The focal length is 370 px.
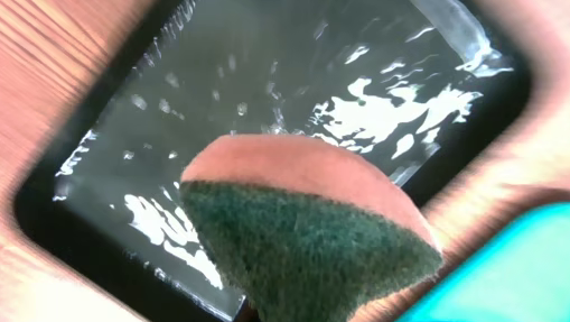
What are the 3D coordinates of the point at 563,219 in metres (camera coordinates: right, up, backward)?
(0.190, -0.040, -0.244)

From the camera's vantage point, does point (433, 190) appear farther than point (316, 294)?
Yes

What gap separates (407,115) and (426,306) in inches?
5.67

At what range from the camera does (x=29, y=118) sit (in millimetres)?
237

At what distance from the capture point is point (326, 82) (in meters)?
0.223

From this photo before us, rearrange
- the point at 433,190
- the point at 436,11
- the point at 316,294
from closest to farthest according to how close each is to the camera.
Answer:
1. the point at 316,294
2. the point at 436,11
3. the point at 433,190

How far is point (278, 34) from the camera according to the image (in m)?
0.215

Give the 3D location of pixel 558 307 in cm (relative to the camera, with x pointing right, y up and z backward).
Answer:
(20.4, -11.0, -26.7)

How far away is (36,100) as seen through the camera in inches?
9.19

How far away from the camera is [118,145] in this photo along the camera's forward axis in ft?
0.776

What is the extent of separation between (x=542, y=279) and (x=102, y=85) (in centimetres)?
33.1

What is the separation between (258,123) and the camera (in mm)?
231

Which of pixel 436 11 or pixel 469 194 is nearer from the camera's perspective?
pixel 436 11

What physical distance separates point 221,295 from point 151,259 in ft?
0.188

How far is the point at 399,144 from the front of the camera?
0.765 ft

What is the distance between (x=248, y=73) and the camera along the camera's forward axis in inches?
8.75

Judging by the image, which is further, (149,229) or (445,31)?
(149,229)

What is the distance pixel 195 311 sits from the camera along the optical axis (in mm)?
266

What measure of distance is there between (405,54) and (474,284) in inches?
6.82

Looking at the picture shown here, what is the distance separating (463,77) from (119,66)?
0.210 m

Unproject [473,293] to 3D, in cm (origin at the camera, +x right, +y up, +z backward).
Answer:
(13.9, -9.7, -26.4)

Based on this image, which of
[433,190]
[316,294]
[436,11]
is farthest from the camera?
[433,190]

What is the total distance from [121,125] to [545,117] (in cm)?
27.2
